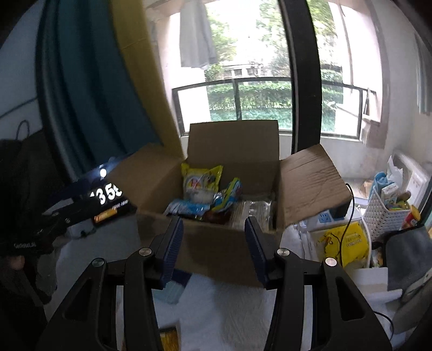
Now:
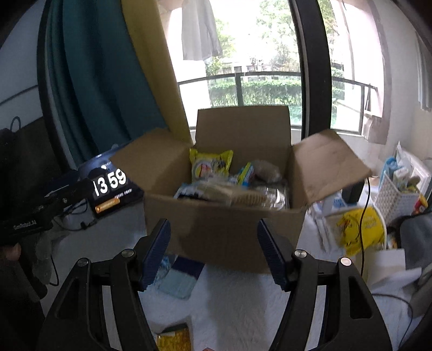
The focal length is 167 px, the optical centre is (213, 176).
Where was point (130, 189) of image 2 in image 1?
[126, 201]
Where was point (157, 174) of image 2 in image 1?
[149, 190]
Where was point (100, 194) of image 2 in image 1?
[98, 205]
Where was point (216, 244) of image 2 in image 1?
[200, 258]
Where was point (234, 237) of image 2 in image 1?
[215, 253]
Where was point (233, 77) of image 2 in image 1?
[231, 83]
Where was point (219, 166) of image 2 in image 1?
[209, 181]
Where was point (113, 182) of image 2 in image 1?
[111, 194]
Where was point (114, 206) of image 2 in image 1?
[111, 216]
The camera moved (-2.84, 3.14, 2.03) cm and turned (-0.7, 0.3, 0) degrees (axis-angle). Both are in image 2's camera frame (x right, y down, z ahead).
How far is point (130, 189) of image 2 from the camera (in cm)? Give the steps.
Same point in image 1: (126, 201)
Lens distortion: too large to triangulate
Depth: about 45.1 cm
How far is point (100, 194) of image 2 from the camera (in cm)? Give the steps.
Same point in image 1: (98, 205)
Lens distortion: too large to triangulate
Depth: about 41.4 cm
